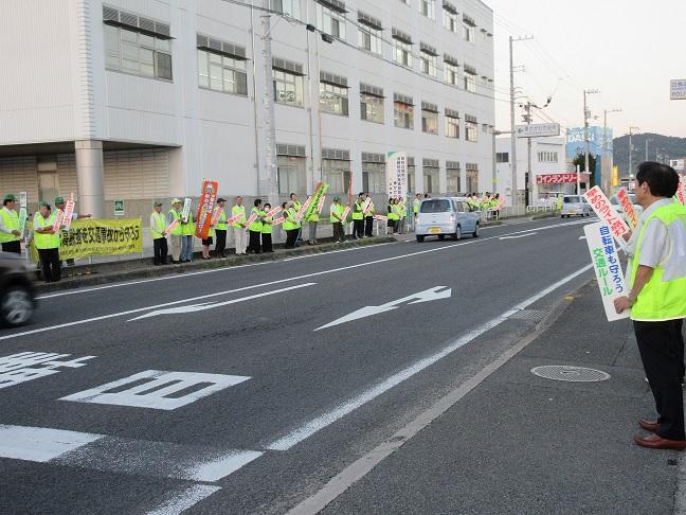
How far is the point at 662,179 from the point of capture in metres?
4.66

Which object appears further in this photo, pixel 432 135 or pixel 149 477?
pixel 432 135

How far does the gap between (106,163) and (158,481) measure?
94.1ft

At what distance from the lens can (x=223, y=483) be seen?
168 inches

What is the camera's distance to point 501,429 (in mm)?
5082

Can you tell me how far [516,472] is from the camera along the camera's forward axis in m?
4.32

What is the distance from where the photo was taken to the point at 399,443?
4.81 meters

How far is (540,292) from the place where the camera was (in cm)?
1257

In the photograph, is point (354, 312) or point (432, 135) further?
point (432, 135)

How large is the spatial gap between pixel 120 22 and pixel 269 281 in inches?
613

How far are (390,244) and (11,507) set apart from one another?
24.1 m

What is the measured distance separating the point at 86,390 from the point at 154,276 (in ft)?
37.9

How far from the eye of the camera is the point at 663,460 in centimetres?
452

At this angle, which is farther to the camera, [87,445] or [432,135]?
[432,135]

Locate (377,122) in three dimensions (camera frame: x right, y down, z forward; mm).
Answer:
(2222, -8719, 45875)

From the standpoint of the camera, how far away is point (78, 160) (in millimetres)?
24922

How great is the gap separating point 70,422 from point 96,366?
6.38 feet

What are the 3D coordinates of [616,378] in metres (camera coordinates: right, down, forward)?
(2.50, 1.11, 6.50)

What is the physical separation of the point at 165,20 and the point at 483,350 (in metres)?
24.4

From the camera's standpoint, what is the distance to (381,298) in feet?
40.0

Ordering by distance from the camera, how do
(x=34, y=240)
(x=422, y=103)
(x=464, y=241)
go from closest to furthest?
(x=34, y=240)
(x=464, y=241)
(x=422, y=103)

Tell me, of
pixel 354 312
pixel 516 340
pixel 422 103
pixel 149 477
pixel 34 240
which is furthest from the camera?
pixel 422 103

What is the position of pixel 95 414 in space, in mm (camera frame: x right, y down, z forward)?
(-1985, 1262, 5703)
